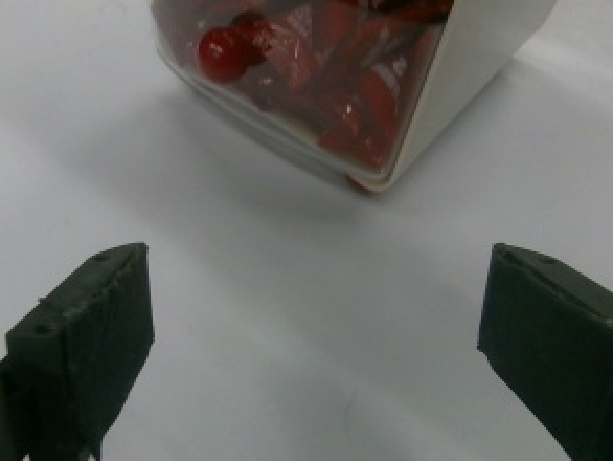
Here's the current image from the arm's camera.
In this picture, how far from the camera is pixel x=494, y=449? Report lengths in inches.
approximately 5 inches
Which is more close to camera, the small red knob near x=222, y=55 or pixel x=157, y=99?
the small red knob near x=222, y=55
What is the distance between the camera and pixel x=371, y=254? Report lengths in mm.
approximately 174 millimeters
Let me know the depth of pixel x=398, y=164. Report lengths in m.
approximately 0.16 meters
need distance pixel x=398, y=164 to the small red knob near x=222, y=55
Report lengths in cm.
approximately 7 centimeters
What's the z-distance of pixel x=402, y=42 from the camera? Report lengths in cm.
approximately 13 centimeters
